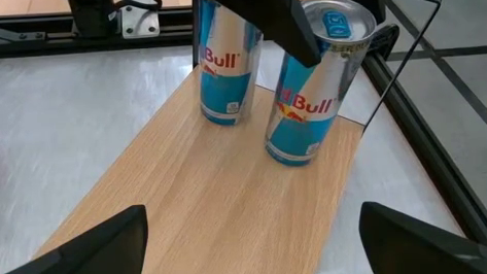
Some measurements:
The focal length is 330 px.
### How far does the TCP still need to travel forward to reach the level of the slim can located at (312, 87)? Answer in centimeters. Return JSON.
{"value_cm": 13.9}

